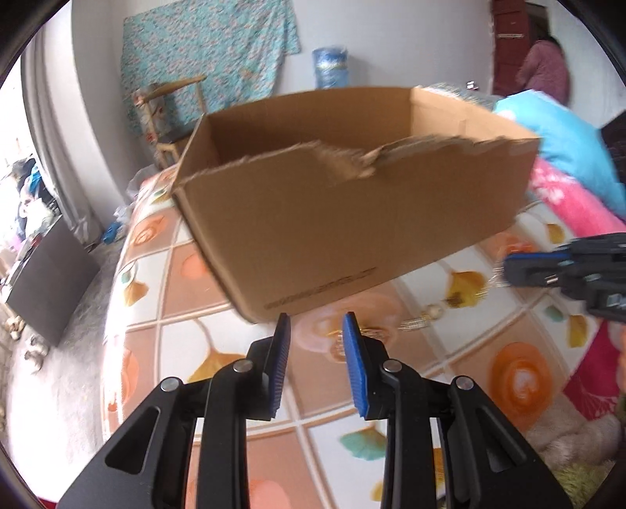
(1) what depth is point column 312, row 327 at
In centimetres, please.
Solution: 16.4
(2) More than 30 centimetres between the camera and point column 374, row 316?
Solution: nope
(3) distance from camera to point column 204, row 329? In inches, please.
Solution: 6.6
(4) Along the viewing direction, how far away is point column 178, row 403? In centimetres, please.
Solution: 6.2
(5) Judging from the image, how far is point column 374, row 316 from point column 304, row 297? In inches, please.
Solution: 2.0
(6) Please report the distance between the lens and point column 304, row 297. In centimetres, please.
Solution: 16.1
